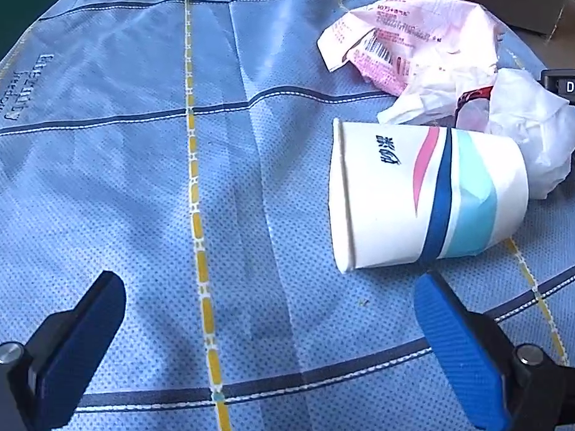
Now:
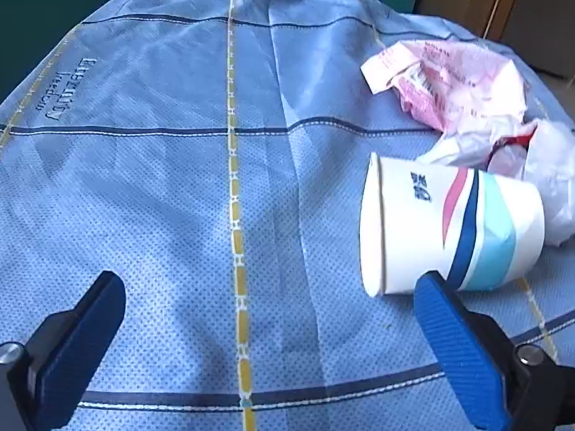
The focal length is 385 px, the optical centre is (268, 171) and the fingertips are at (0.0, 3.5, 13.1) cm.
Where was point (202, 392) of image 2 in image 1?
[171, 388]
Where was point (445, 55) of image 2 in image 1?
[402, 15]
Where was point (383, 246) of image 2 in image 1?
[349, 217]
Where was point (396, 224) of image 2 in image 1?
[362, 192]
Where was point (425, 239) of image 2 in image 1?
[395, 206]
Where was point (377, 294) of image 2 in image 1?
[348, 269]
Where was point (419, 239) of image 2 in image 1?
[389, 207]
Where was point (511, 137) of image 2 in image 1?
[476, 90]
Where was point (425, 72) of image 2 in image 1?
[382, 38]
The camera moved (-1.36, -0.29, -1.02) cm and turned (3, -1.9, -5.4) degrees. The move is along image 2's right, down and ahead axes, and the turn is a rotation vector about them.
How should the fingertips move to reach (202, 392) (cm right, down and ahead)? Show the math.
In image 1: (171, 388)
Lens distortion: too large to triangulate
Depth by eye ≈ 12.6 cm
Right of the camera ≈ -2.5 cm
Down from the camera ≈ 8.3 cm
Offset = (right, down, depth) − fingertips = (-2.5, 8.3, 12.6) − (0.0, 3.5, 13.1) = (-2.5, 4.8, -0.5) cm
If I closed now, would that point be between the fingertips? no
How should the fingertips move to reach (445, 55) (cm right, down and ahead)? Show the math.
In image 1: (402, 15)
Lens distortion: too large to triangulate
Depth by eye ≈ 24.8 cm
Right of the camera ≈ 12.8 cm
Down from the camera ≈ -8.4 cm
Offset = (right, down, depth) − fingertips = (12.8, -8.4, 24.8) − (0.0, 3.5, 13.1) = (12.8, -11.9, 11.7) cm
If I closed now, would that point be between the fingertips? no
